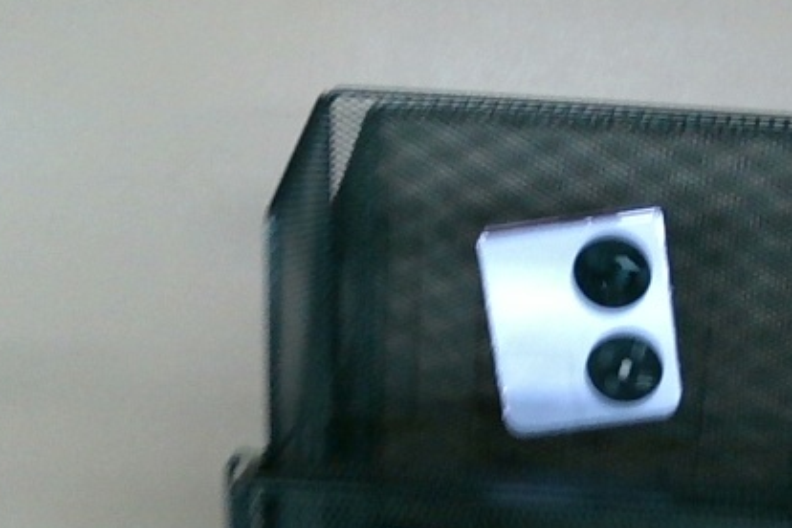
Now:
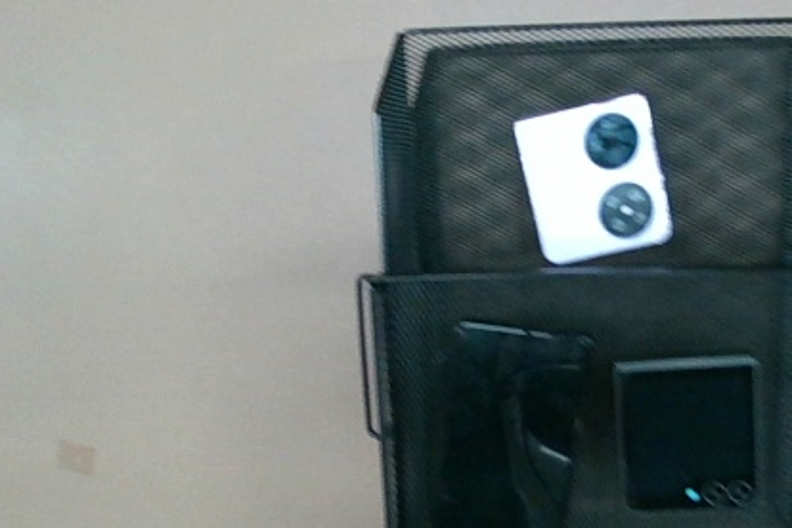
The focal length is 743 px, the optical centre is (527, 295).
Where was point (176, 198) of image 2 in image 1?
[17, 273]
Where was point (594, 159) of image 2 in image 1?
[584, 294]
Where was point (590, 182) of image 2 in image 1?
[577, 327]
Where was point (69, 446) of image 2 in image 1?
out of view
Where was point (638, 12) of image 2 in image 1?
[656, 82]
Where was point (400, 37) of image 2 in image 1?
[327, 101]
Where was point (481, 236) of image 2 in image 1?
[425, 357]
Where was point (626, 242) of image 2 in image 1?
[621, 411]
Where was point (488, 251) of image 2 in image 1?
[434, 378]
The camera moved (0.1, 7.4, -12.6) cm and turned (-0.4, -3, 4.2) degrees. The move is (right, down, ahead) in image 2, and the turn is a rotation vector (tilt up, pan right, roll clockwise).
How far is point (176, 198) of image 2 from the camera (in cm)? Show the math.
In image 1: (17, 273)
Lens distortion: small
Without the rotation = (17, 273) rotated by (0.4, 3, -4.2) degrees = (72, 303)
Shift in y = 303 − 198 = 105 px
Pixels from centre = 303 − 295 = 8 px
Depth = (focal length × move down − pixels from centre × move ahead) / shift = (743 × 7.4 − 8 × (-12.6)) / 105 = (5498.2 − (-100.8)) / 105 = 5599 / 105 = 53.3 cm
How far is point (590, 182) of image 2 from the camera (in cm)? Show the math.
In image 1: (577, 327)
Lens distortion: small
Without the rotation = (577, 327) rotated by (0.4, 3, -4.2) degrees = (618, 317)
Shift in y = 317 − 182 = 135 px
Pixels from centre = 317 − 295 = 22 px
Depth = (focal length × move down − pixels from centre × move ahead) / shift = (743 × 7.4 − 22 × (-12.6)) / 135 = (5498.2 − (-277.2)) / 135 = 5775.4 / 135 = 42.8 cm
